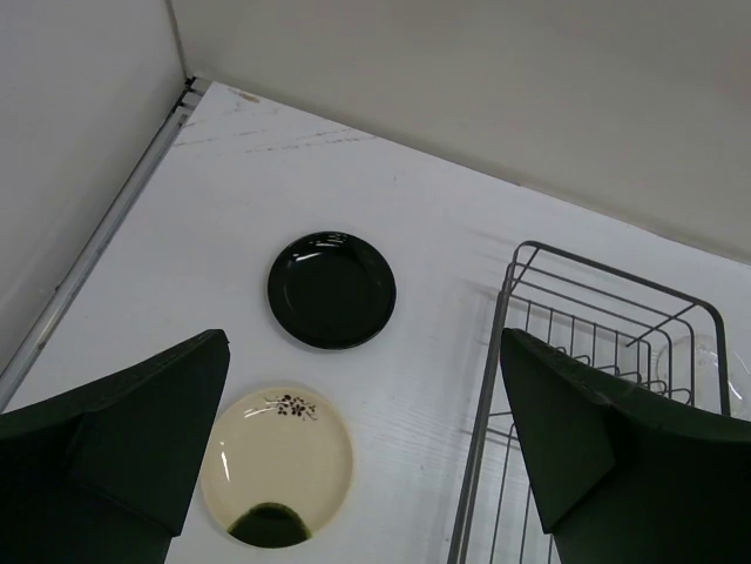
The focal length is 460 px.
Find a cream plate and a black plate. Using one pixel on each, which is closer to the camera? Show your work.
Cream plate: at (277, 457), depth ≈ 46.7 cm
Black plate: at (332, 288), depth ≈ 55.1 cm
Compare the depths: 46.7 < 55.1
Closer: cream plate
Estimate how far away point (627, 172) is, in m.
0.616
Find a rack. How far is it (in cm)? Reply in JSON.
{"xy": [627, 326], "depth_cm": 61.3}
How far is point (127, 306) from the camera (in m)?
0.504
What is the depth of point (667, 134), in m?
0.549
